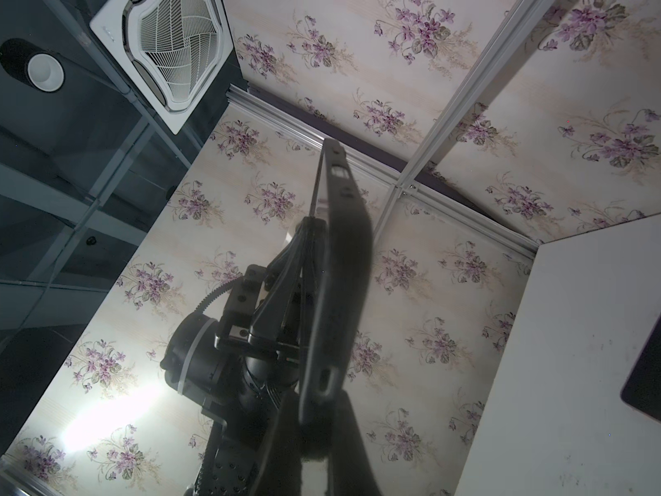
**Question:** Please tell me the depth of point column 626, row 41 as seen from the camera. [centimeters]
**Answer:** 39.1 cm.

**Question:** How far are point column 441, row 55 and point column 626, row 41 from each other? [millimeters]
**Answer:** It comes to 235 mm.

